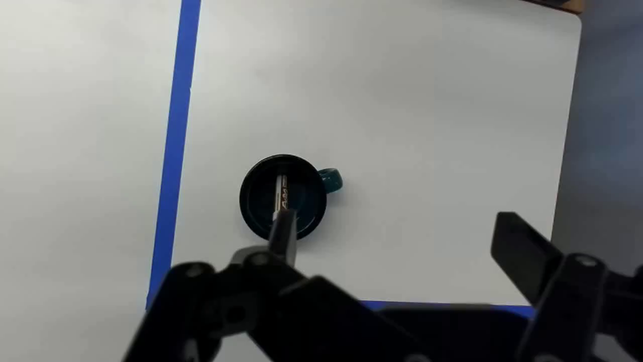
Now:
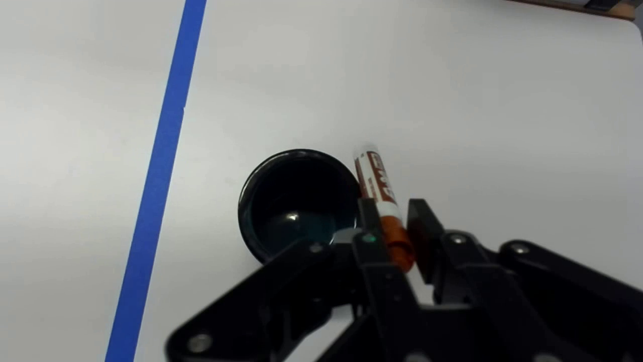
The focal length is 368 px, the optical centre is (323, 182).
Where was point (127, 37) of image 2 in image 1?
[135, 18]
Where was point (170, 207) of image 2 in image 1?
[186, 172]
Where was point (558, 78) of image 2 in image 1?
[500, 70]
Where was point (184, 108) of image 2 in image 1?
[190, 90]
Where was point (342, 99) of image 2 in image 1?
[320, 85]
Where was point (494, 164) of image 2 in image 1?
[432, 143]
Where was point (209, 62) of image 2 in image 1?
[209, 46]
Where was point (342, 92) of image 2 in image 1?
[321, 78]
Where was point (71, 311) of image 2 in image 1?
[123, 243]
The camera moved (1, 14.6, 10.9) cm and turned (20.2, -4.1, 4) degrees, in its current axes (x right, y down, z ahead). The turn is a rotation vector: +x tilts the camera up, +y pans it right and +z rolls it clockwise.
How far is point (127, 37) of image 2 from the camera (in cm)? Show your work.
Match in image 1: (135, 18)
Lens distortion: small
Without the rotation = (135, 18) rotated by (-20.2, 4.1, -4) degrees = (175, 171)
Disparity in y = 171 − 37 = 134 px
Pixels from centre = 171 − 182 = -11 px
Depth = (focal length × move down − pixels from centre × move ahead) ÷ disparity = (368 × 14.6 − (-11) × 10.9) ÷ 134 = (5372.8 − (-119.9)) ÷ 134 = 5492.7 ÷ 134 = 41.0 cm
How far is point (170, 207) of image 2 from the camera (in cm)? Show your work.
Match in image 1: (186, 172)
Lens distortion: small
Without the rotation = (186, 172) rotated by (-20.2, 4.1, -4) degrees = (213, 314)
Disparity in y = 314 − 207 = 107 px
Pixels from centre = 314 − 182 = 132 px
Depth = (focal length × move down − pixels from centre × move ahead) ÷ disparity = (368 × 14.6 − 132 × 10.9) ÷ 107 = (5372.8 − 1438.8) ÷ 107 = 3934 ÷ 107 = 36.8 cm
